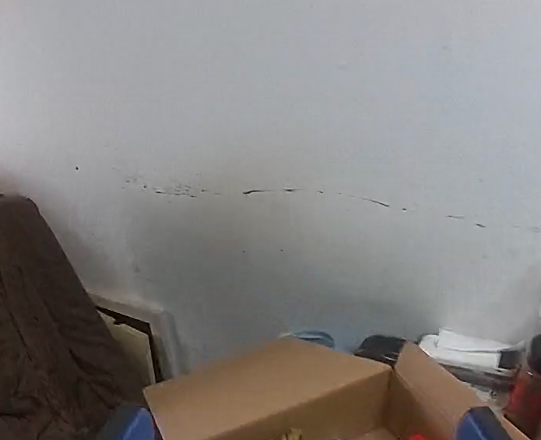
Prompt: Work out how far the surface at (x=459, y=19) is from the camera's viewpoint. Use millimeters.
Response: Roughly 495 millimeters from the viewpoint.

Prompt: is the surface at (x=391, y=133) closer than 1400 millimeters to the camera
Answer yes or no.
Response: yes

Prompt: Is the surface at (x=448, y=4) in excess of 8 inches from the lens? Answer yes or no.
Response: yes

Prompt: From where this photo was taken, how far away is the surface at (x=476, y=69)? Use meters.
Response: 0.505 meters from the camera.

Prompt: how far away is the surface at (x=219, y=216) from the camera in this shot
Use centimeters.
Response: It's 77.6 centimeters away.

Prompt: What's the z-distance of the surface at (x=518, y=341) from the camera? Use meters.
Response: I'd say 0.574 meters.

